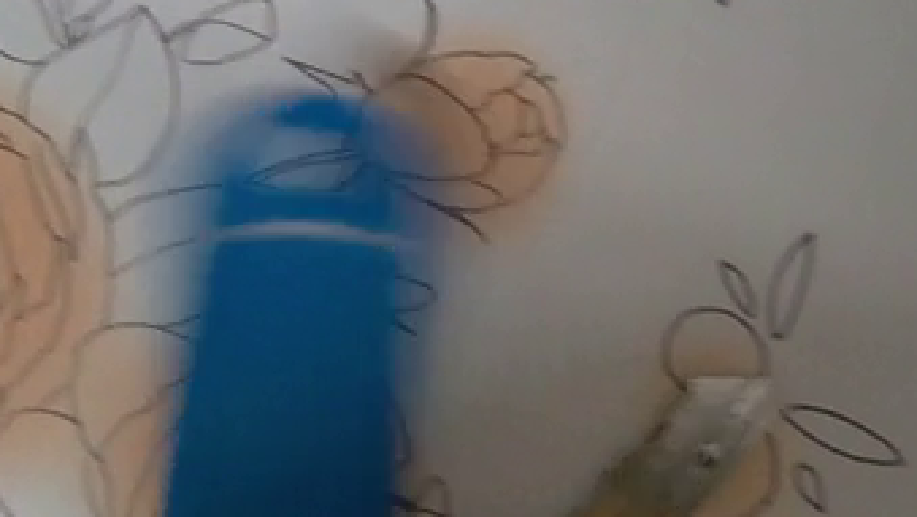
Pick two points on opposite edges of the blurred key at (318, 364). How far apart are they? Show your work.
Actual size ≈ 2.1 cm
Edges: (186, 347), (404, 375)
Apparent size = √((404 − 186)² + (375 − 347)²) = 220 px
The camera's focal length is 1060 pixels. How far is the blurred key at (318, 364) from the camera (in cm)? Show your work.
Depth = focal length × actual size / apparent size = 1060 × 2.1 / 220 = 10.1 cm
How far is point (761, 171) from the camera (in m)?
0.100
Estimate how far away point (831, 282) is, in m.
0.098
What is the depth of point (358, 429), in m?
0.100
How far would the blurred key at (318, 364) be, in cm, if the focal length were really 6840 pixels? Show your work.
Depth = focal length × actual size / apparent size = 6840 × 2.1 / 220 = 65.3 cm
